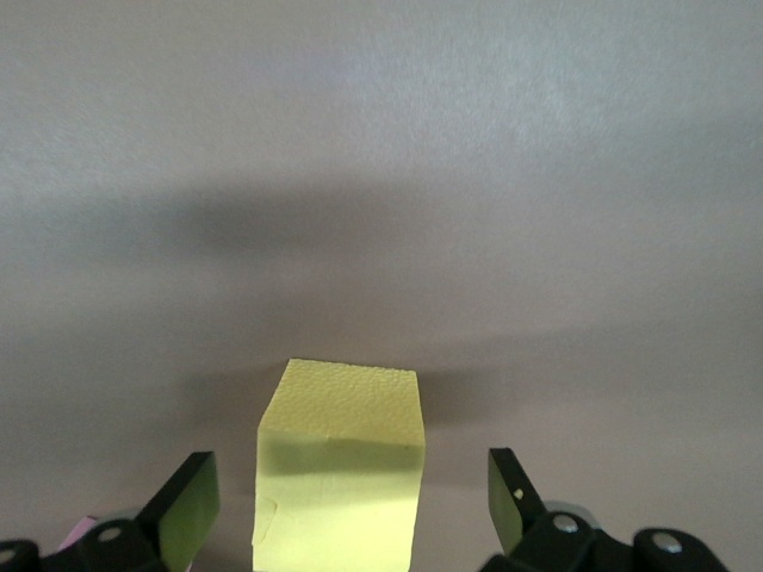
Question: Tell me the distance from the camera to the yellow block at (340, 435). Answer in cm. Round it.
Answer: 17 cm

